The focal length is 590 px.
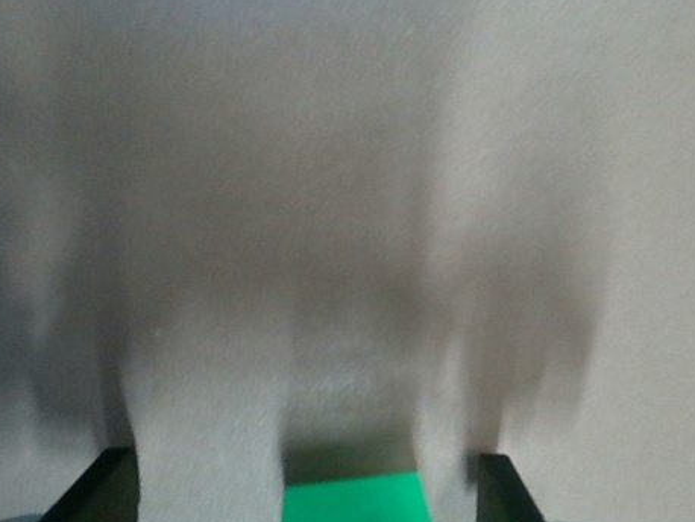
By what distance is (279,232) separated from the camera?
13.2 cm

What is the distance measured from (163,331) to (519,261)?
0.276 ft

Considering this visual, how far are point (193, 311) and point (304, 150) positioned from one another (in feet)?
0.148

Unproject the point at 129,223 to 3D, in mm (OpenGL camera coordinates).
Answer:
(-49, 8, -131)

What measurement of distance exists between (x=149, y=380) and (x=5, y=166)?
0.058 meters

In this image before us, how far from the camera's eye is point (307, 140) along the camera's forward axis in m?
0.127

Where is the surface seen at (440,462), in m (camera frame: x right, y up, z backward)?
(0.023, -0.051, -0.147)

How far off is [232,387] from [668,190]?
0.361 feet

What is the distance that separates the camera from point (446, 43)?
0.123m

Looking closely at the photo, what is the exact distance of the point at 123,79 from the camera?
4.85 inches

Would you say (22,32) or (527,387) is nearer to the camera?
(22,32)

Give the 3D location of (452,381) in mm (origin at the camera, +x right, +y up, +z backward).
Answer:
(25, -29, -142)

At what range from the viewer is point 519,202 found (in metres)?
0.131

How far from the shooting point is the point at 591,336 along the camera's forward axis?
0.140 meters

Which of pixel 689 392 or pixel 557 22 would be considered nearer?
pixel 557 22

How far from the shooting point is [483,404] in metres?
0.144

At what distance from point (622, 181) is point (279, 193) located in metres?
0.076

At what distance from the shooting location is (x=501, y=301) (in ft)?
0.450

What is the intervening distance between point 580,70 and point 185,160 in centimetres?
8.6

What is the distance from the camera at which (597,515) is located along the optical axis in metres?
0.152
